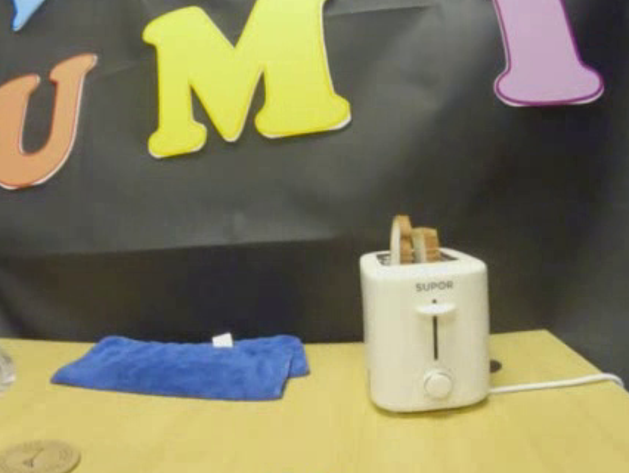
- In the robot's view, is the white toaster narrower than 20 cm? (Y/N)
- Y
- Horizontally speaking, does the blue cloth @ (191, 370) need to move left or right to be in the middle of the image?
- right
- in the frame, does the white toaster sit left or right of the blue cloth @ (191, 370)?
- right
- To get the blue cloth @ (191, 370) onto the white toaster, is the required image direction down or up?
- up
